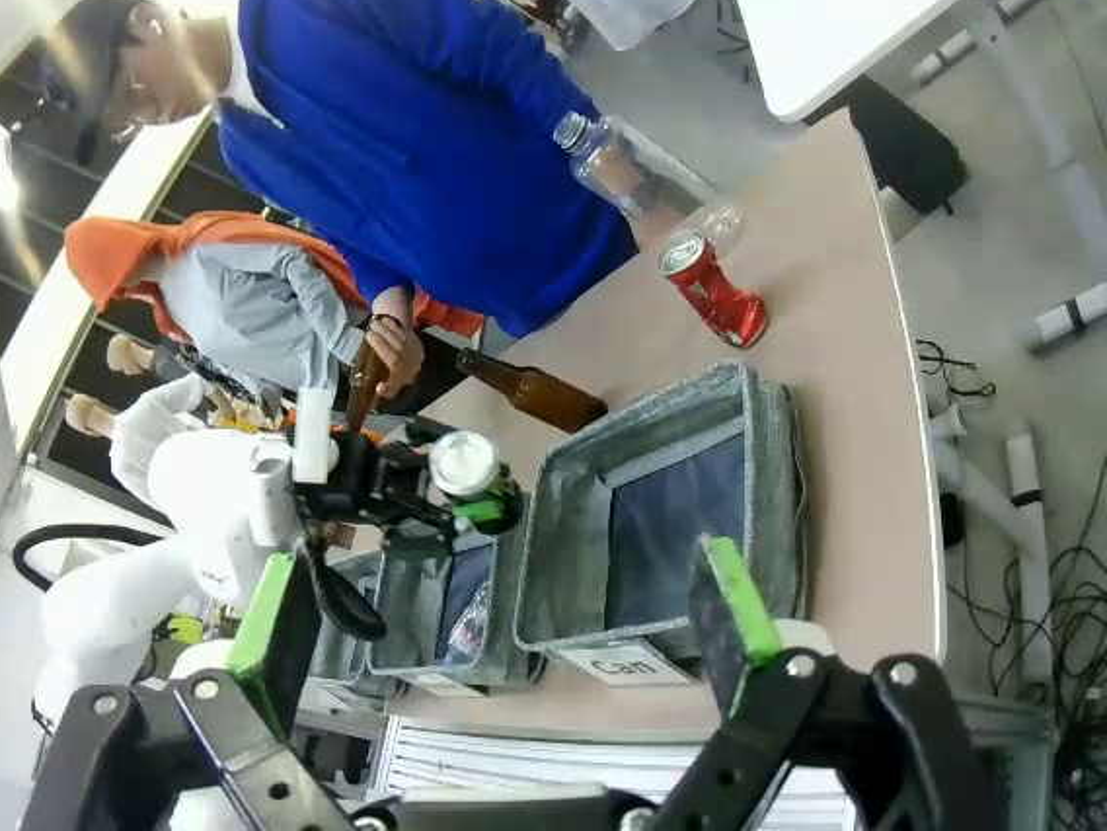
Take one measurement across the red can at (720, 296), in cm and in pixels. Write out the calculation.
Real size ≈ 12.8 cm
Edges: (667, 239), (759, 338)
Size in pixels = sqrt((759 - 667)^2 + (338 - 239)^2) = 135 px
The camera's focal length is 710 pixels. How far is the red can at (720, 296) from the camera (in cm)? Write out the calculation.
Depth = focal length * real size / size in pixels = 710 * 12.8 / 135 = 67.3 cm
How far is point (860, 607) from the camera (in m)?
0.43
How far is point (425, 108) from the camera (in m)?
0.84
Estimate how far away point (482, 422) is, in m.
1.12
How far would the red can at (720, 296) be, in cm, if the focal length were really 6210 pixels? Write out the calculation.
Depth = focal length * real size / size in pixels = 6210 * 12.8 / 135 = 588.8 cm
